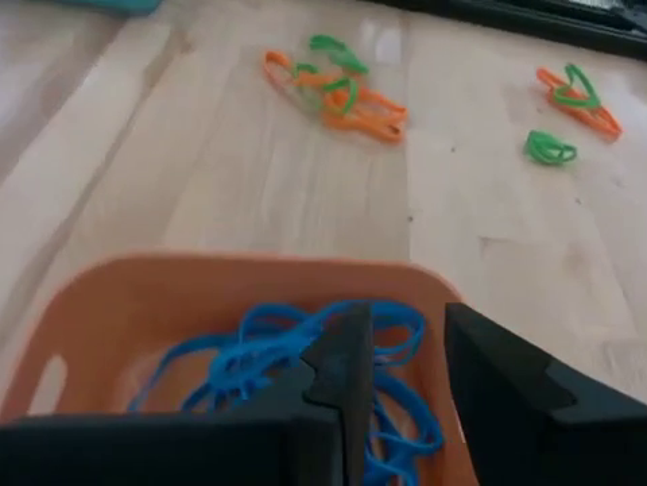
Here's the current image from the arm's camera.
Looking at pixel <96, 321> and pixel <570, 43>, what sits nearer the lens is pixel <96, 321>.
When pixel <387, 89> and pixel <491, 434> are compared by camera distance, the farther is pixel <387, 89>.
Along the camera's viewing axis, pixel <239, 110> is 0.325 m out.
